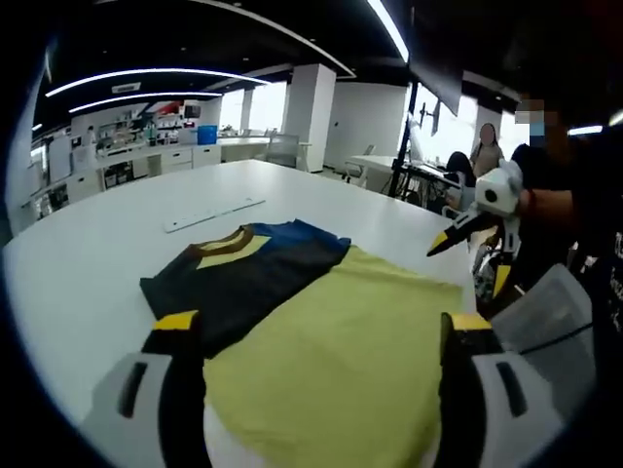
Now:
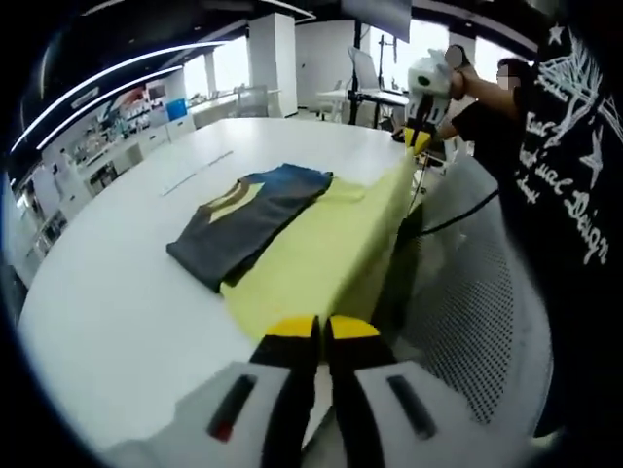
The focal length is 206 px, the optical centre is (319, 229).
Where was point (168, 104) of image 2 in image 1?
[200, 127]
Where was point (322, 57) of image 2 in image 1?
[356, 118]
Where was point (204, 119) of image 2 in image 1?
[231, 154]
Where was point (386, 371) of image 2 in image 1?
on the gripper
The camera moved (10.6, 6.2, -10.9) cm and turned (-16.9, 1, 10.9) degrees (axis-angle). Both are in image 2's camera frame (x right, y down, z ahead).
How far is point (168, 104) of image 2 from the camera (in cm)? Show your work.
Same point in image 1: (200, 127)
Lens distortion: too large to triangulate
Estimated depth: about 170.6 cm
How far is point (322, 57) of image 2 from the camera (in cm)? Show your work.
Same point in image 1: (356, 118)
Lens distortion: too large to triangulate
Estimated depth: about 369.6 cm
